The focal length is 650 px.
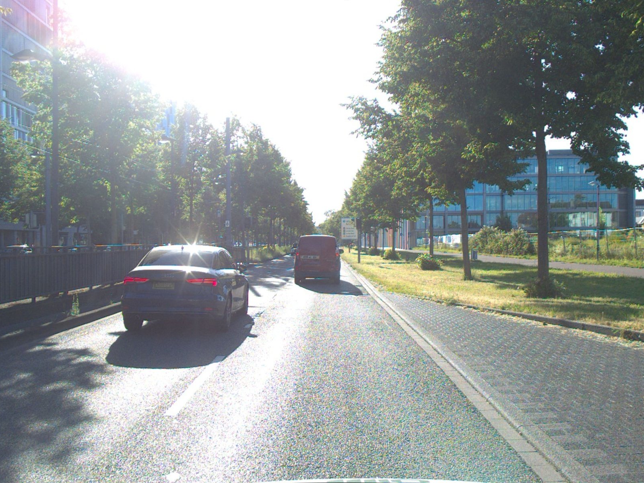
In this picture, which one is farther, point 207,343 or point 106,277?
point 106,277

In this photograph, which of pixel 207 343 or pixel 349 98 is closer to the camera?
pixel 207 343

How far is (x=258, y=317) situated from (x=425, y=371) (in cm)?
643

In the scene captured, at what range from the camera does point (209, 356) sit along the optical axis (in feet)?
29.5

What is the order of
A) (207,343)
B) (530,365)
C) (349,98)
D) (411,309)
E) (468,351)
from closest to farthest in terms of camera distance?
1. (530,365)
2. (468,351)
3. (207,343)
4. (411,309)
5. (349,98)

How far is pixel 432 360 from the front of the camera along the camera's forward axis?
8631mm

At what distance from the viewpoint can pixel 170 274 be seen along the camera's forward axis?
976cm

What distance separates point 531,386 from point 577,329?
4207 mm

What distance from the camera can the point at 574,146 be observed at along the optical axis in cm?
1828

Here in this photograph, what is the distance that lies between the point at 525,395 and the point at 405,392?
1.21 metres

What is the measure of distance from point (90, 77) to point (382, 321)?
10.7 metres

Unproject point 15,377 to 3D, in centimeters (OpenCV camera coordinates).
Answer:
(-347, 147, 751)

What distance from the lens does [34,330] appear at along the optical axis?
403 inches

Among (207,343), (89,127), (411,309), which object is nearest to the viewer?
(207,343)

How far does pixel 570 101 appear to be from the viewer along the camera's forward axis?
15.9 meters

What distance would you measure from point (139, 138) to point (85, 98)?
2.10 m

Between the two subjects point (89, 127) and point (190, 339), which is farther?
point (89, 127)

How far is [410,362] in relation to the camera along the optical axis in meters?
8.49

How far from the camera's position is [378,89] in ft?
59.4

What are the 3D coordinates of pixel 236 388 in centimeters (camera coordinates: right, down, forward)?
(-92, 150, 701)

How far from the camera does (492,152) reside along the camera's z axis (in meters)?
17.9

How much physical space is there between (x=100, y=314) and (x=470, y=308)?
7.87 m

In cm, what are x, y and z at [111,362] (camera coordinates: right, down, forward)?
(-274, 150, 859)
